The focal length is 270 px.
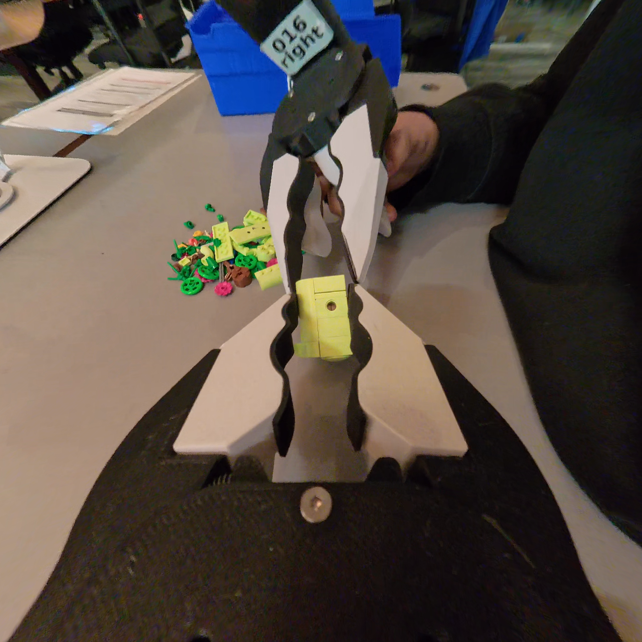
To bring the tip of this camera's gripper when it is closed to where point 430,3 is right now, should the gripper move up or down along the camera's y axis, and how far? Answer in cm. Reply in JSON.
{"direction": "up", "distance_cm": 183.0}

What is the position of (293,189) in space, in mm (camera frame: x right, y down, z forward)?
(-18, -85, 174)

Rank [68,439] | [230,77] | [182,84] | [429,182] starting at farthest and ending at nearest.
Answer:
1. [182,84]
2. [230,77]
3. [429,182]
4. [68,439]

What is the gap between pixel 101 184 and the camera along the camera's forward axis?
33.2 cm

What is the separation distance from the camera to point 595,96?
17.0 cm

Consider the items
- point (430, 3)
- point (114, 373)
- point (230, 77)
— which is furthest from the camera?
point (430, 3)

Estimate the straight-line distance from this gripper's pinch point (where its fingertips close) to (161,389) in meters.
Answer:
0.131

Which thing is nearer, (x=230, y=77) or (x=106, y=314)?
(x=106, y=314)

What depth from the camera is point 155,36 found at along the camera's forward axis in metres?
1.529

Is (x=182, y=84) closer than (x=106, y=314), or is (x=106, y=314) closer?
(x=106, y=314)

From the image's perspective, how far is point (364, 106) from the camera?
0.502 ft

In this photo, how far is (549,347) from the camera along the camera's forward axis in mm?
175

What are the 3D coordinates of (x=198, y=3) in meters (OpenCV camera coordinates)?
(-1.332, -3.445, 2.920)

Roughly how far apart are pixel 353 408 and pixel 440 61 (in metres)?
2.503

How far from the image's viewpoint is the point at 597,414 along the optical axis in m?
0.143

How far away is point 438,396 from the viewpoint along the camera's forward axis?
0.077 metres

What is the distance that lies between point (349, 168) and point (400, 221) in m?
0.152

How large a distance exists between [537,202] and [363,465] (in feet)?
0.748

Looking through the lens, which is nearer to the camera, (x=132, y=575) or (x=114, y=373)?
(x=132, y=575)

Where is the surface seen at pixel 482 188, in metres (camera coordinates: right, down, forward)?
(0.164, -0.134, 0.273)

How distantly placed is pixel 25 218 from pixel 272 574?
425 mm

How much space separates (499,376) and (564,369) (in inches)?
1.36

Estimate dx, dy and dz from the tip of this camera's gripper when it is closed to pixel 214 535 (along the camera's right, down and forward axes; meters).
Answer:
(-0.018, 0.051, -0.107)

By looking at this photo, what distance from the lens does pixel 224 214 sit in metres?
0.294

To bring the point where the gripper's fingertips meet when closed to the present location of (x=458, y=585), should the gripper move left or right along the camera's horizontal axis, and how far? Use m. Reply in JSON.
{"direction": "right", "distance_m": 0.021}

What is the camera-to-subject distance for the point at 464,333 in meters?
0.206

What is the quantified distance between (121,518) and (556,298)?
0.809 ft
